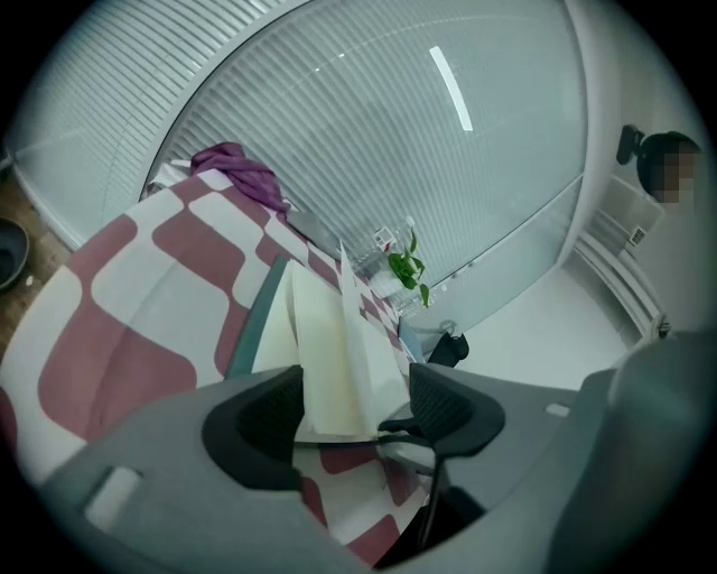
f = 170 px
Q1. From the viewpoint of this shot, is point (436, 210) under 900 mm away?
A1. yep

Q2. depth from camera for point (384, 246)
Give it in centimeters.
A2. It's 45.9 cm away.

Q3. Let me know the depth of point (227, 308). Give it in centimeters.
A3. 11.9 cm.

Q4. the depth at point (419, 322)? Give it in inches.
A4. 44.3 in, roughly.

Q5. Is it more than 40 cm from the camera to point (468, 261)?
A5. yep

